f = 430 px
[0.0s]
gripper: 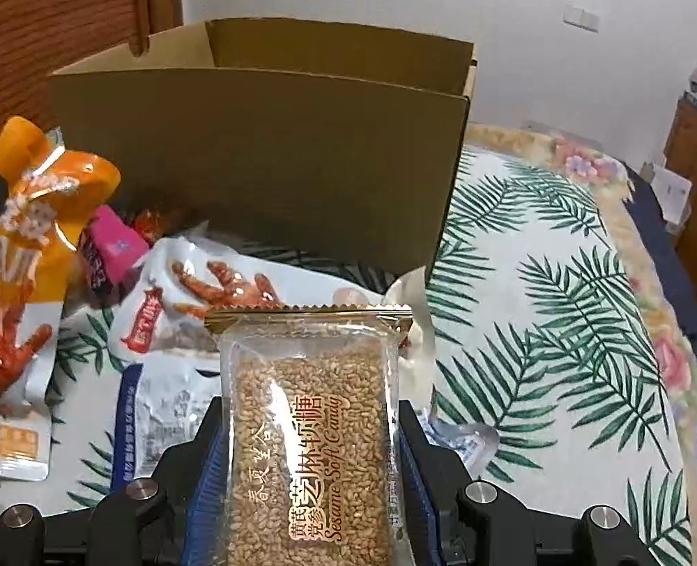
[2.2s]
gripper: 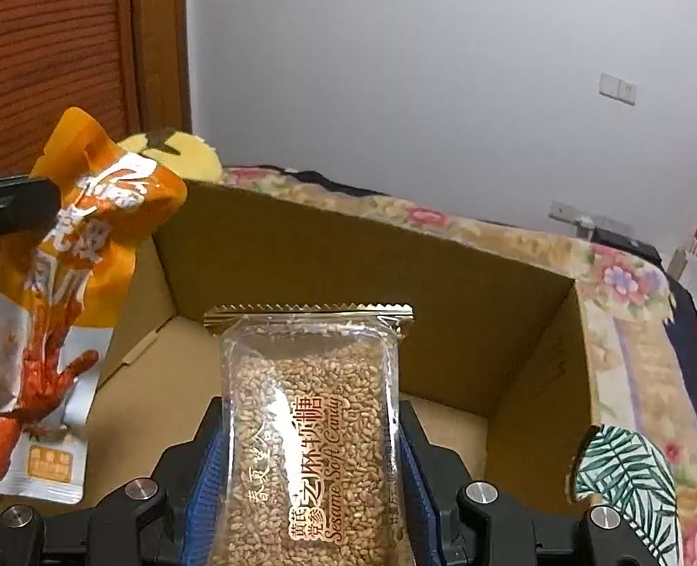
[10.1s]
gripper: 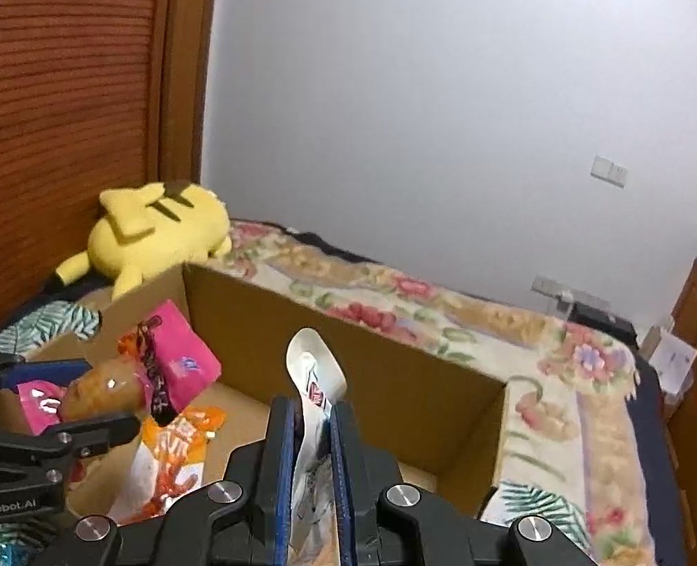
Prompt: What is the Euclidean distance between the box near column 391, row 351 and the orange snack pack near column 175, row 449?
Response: 19.6 cm

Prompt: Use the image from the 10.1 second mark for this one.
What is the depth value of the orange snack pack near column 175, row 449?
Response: 31.5 cm

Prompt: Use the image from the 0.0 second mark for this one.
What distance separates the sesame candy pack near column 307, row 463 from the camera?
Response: 10.0 cm

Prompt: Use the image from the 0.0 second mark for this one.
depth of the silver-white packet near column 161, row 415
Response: 16.7 cm

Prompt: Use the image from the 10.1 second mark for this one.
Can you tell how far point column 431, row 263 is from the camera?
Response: 205.7 cm

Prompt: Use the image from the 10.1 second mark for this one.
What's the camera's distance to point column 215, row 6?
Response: 178.7 cm

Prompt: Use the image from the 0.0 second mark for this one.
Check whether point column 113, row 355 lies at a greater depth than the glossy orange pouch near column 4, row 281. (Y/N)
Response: Y

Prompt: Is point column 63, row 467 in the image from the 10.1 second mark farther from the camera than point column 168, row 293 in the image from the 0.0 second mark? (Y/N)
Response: N

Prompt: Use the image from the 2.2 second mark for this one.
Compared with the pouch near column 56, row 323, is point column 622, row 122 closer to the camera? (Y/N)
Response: N

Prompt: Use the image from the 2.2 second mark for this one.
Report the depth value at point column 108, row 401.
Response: 26.3 cm

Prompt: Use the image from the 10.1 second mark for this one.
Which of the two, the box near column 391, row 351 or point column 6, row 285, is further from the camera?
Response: point column 6, row 285

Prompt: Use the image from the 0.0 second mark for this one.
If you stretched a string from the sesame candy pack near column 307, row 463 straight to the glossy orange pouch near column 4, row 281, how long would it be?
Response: 15.8 cm

